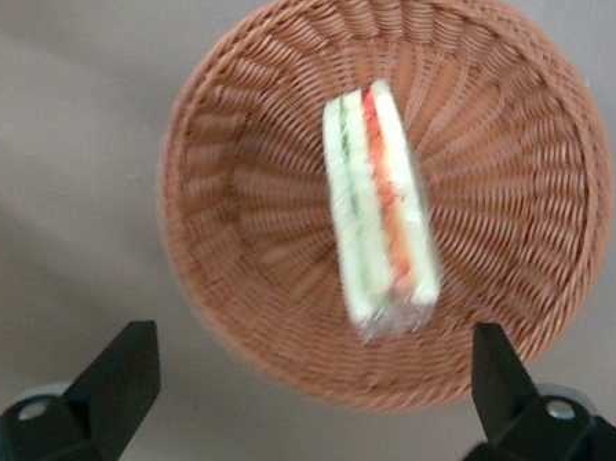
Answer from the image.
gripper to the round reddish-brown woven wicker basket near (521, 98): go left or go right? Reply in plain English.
Confirmed: right.

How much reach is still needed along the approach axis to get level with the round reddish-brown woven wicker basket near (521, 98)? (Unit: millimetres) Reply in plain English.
Approximately 206 millimetres.

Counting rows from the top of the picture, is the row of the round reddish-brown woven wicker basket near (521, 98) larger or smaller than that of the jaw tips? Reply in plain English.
The row number is smaller for the round reddish-brown woven wicker basket near (521, 98).

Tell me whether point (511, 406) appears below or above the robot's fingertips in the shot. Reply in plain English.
In the shot, point (511, 406) is below the robot's fingertips.

